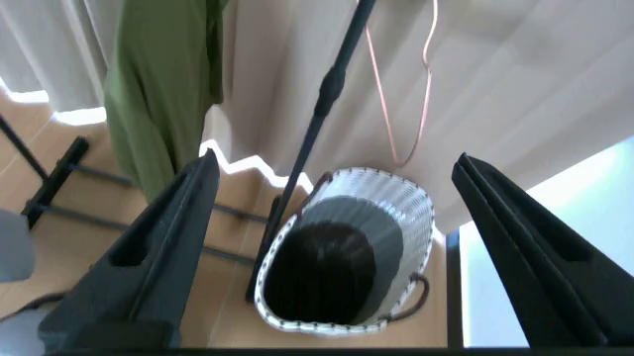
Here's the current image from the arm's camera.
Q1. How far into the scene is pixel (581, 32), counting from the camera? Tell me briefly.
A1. Measured from the camera, pixel (581, 32) is 59.2 cm away.

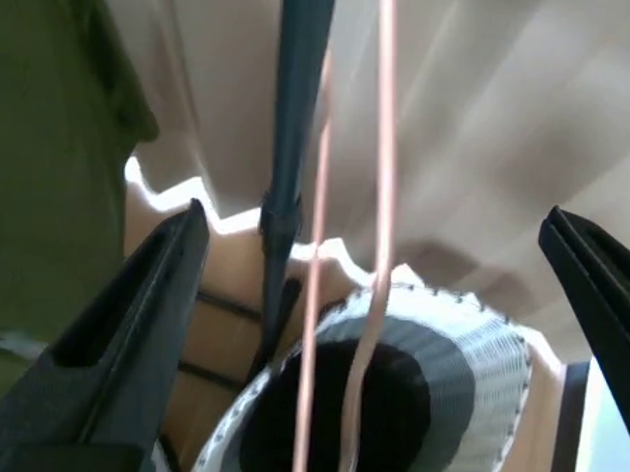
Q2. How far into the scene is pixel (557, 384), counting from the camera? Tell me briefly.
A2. Measured from the camera, pixel (557, 384) is 111.0 cm away.

